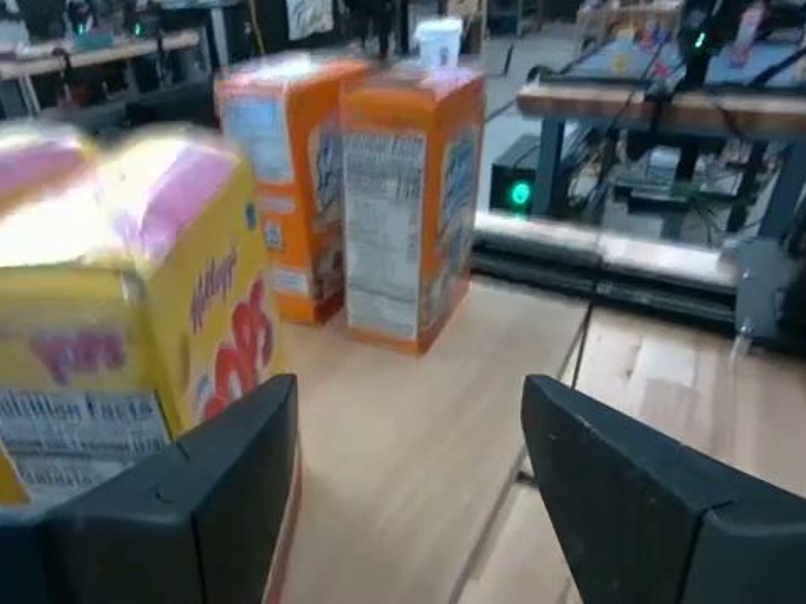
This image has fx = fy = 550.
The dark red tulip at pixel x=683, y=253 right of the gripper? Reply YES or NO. I can't tell, because I don't see any dark red tulip.
